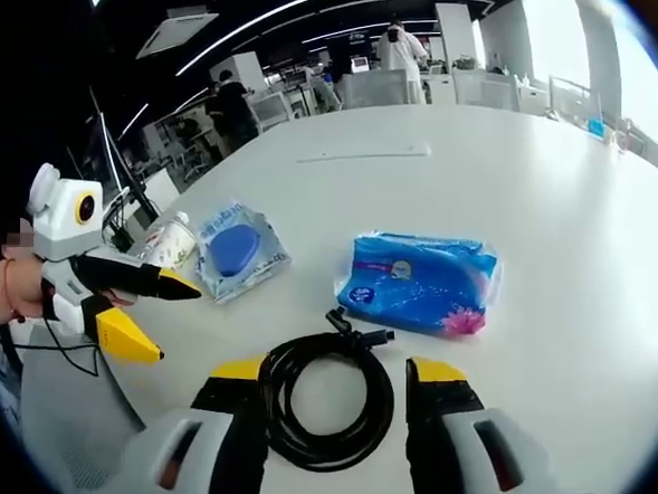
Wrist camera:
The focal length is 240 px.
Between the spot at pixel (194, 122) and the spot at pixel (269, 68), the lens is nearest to the spot at pixel (269, 68).
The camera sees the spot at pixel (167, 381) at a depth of 19 centimetres.
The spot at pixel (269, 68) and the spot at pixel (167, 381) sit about 414 centimetres from each other.
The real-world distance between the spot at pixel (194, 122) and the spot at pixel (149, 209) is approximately 479 centimetres.
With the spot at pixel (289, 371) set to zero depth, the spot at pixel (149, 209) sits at 48 centimetres.
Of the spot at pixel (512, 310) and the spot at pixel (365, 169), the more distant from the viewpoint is the spot at pixel (365, 169).
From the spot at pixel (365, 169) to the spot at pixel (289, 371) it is 36 centimetres.
